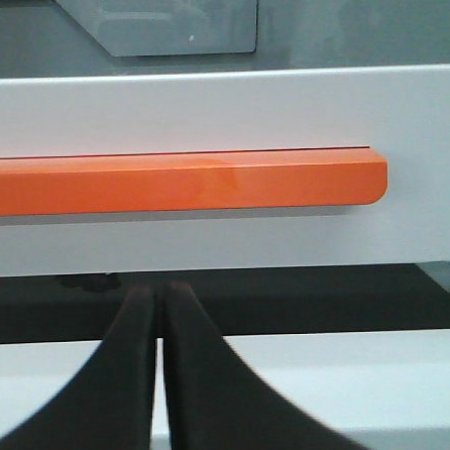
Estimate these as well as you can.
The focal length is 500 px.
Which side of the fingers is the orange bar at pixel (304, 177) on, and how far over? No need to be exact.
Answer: 3 inches right, approximately.
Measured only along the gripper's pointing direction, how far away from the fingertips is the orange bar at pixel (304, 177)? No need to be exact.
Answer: About 4 inches, forward only.
